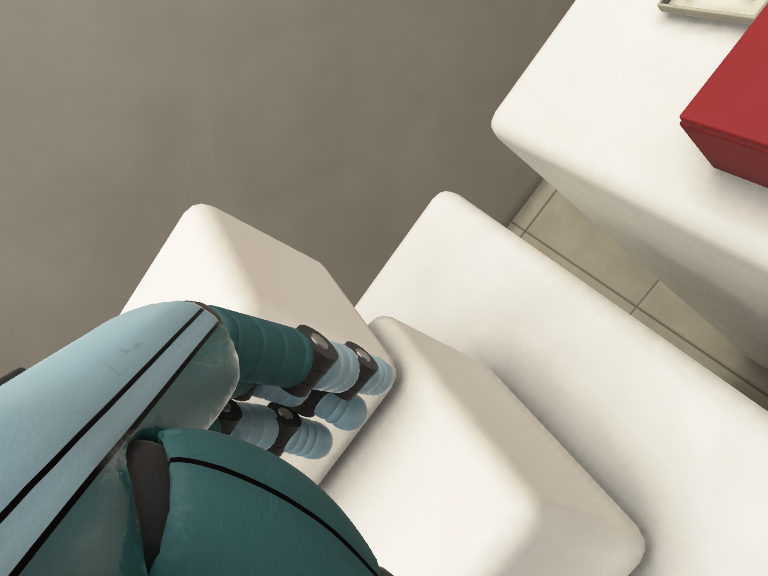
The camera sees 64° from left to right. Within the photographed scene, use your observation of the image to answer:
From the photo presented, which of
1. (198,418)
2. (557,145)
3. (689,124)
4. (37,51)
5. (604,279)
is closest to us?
(198,418)

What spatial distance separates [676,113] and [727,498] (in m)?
0.320

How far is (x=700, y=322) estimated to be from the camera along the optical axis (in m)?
1.309

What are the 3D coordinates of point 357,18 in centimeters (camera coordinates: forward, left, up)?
(137.4, 6.0, 60.8)

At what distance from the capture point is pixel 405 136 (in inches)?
61.52

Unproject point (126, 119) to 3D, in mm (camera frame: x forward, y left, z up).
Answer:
(1281, 541, 354)

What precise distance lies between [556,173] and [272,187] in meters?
0.941

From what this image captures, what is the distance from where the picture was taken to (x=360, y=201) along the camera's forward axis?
5.248 feet

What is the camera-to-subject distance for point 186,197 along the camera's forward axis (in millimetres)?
1410

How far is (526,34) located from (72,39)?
1.056 meters

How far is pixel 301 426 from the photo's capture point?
0.598ft

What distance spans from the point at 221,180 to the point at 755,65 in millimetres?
1198

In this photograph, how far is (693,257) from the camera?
58.3cm

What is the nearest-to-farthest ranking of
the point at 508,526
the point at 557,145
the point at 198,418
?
the point at 198,418
the point at 508,526
the point at 557,145

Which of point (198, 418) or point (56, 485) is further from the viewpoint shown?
point (198, 418)

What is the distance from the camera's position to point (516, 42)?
1563mm

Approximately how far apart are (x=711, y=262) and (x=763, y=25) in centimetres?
20.5

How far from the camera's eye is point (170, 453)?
0.252ft

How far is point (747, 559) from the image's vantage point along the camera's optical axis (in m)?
0.366

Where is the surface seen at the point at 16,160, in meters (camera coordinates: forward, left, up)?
(1.235, 0.745, 0.258)

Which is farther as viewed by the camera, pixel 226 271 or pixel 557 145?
pixel 557 145

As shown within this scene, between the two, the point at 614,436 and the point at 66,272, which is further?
the point at 66,272

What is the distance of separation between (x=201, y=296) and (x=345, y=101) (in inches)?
46.00
